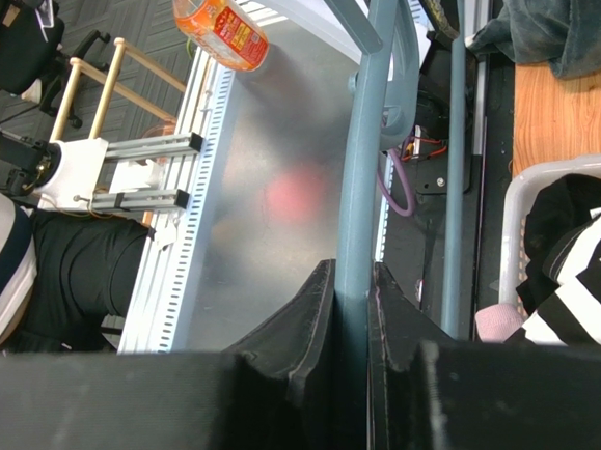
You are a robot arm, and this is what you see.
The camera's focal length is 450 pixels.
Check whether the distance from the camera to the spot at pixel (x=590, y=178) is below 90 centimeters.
Yes
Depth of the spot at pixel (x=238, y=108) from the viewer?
Approx. 82 centimeters
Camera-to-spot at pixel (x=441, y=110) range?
Approx. 47 centimeters
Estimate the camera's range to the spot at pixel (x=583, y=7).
Approx. 42 centimeters
